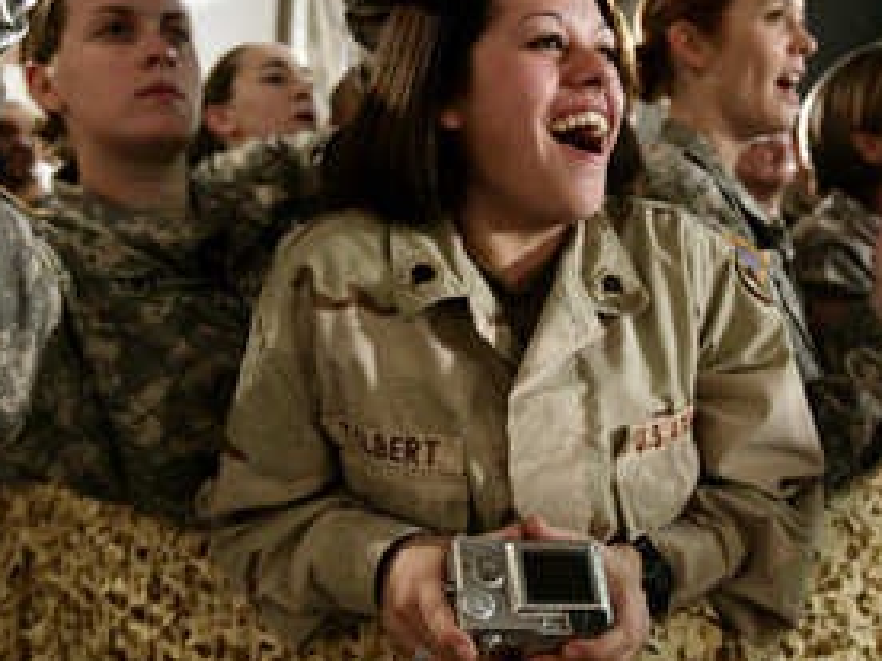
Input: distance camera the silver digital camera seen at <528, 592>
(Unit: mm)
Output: 563 millimeters
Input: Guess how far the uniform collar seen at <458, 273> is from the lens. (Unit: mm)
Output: 735 millimeters
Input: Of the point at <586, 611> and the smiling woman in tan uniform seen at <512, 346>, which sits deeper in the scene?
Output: the smiling woman in tan uniform seen at <512, 346>
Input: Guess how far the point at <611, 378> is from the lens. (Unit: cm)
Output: 71.5 centimeters
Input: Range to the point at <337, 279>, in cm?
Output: 72.8 centimeters
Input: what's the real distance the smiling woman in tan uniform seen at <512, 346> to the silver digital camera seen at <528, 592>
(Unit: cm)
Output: 21.7 centimeters
